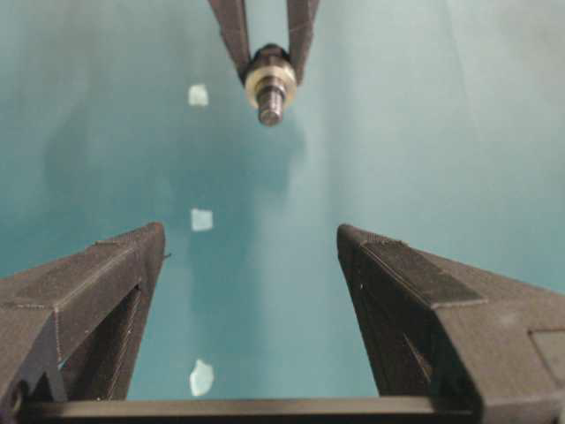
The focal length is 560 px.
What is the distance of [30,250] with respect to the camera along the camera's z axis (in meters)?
0.277

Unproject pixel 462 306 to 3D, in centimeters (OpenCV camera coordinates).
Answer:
(2.8, 1.5, 8.3)

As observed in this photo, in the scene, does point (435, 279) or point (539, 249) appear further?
point (539, 249)

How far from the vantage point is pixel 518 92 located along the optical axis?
1.131ft

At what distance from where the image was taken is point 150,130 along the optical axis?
0.313 m

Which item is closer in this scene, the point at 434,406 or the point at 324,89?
the point at 434,406

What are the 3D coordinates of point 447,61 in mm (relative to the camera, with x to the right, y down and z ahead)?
(110, -92, 352)

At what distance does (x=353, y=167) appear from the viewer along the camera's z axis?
0.312 m

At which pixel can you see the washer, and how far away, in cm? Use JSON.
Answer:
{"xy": [271, 79], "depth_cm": 23.8}

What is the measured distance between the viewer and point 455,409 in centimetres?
7.0

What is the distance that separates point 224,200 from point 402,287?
206 mm

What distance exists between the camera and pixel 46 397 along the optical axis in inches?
3.18

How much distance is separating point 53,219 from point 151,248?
0.165m

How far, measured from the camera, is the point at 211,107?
0.323m

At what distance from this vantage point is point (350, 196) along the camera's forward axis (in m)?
0.303

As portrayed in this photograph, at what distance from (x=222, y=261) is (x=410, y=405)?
215 mm

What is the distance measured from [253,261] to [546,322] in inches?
8.25
